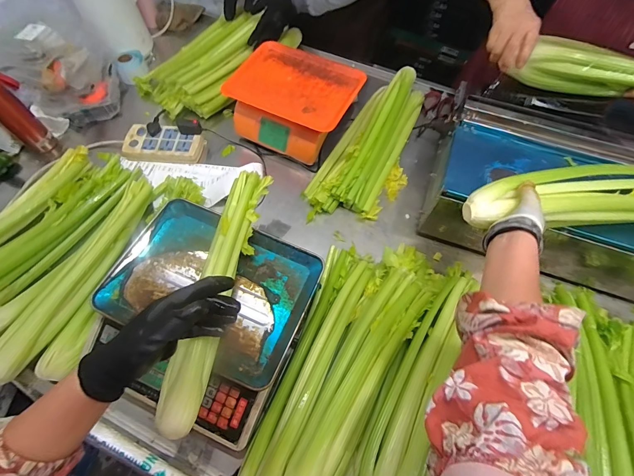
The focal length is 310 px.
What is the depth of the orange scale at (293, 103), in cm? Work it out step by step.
Edges: (231, 74), (340, 122)
True size ≈ 30.5 cm
Size in the image = √((340 - 231)² + (122 - 74)²) = 119 px
Distance = focal length · true size / size in the image = 310 · 30.5 / 119 = 79.5 cm
